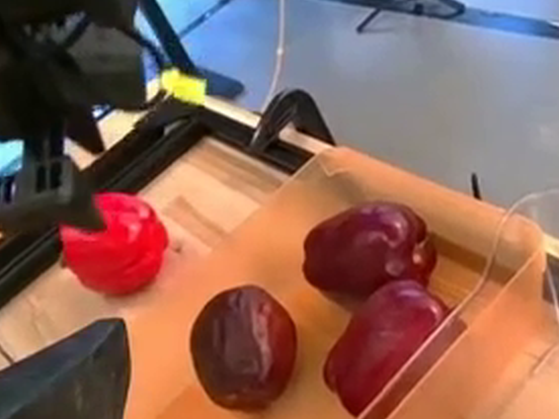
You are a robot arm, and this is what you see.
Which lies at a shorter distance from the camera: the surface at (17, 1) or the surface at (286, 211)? the surface at (17, 1)
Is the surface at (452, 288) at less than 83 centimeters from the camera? yes
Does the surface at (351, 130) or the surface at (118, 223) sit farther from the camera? the surface at (351, 130)
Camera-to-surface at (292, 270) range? 47.1 centimeters
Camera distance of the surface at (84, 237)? 52.0 centimeters
